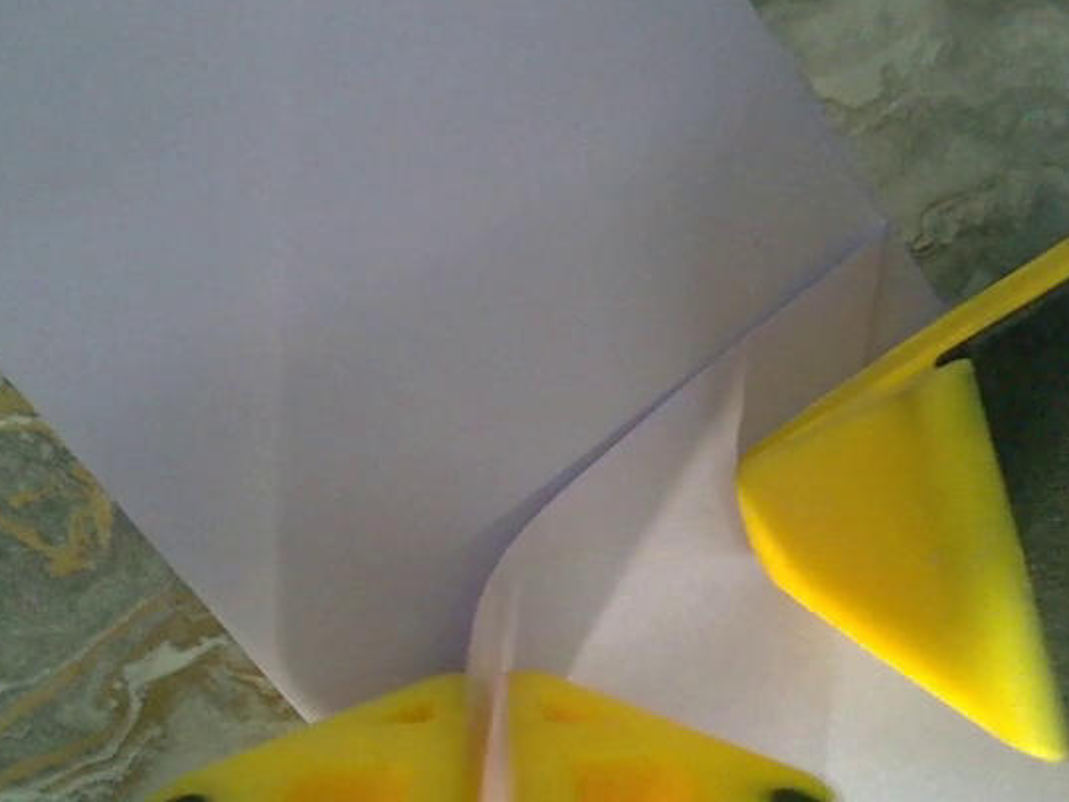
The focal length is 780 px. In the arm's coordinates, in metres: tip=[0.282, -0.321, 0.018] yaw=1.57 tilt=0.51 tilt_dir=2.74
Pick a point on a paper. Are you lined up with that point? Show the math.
Paper: pixel (383, 244)
Spot straight below the gripper: (479, 711)
Error right in the picture ≈ -0.012 m
Error up in the picture ≈ 0.056 m
Picture right, in the arm's axes = (cos(yaw), sin(yaw)) = (cos(1.57), sin(1.57)) = (0.001, 1.000)
Picture up, in the arm's axes = (-sin(yaw), cos(yaw)) = (-1.000, 0.001)
Move = error right × picture right + error up × picture up = -0.012 × (0.001, 1.000) + 0.056 × (-1.000, 0.001) = (-0.056, -0.012) m
Goal = tip + move = (0.282, -0.321) + (-0.056, -0.012) = (0.226, -0.333) m
Distance to move = √((-0.056)² + (-0.012)²) = 0.057 m
Lined up (within 0.02 m)? 0.057 ≥ 0.02, so no
